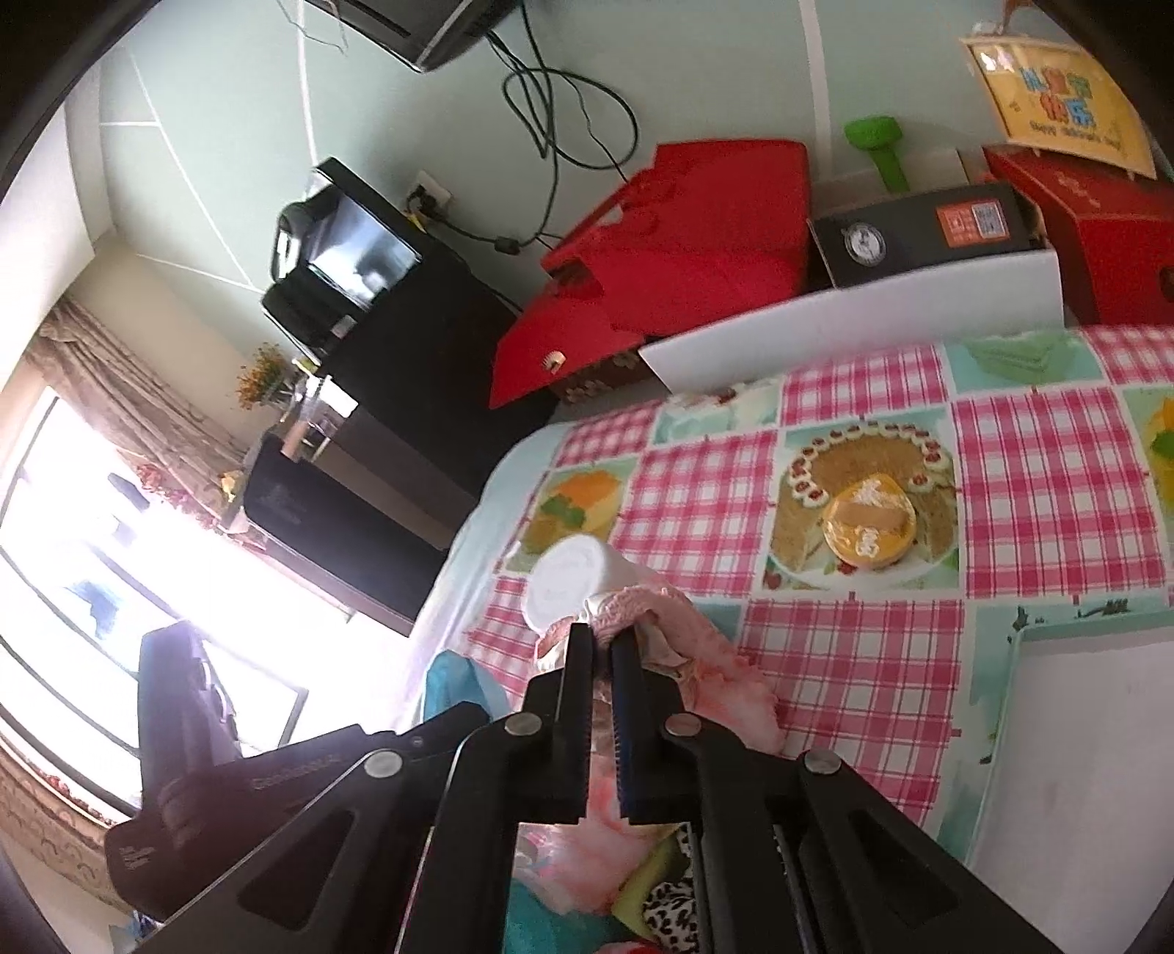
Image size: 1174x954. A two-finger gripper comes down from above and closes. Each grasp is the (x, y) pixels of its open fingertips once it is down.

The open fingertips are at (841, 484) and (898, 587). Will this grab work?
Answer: Yes

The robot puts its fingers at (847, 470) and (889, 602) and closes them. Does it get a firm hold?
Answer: Yes

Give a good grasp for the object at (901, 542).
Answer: [[812, 553], [931, 506]]

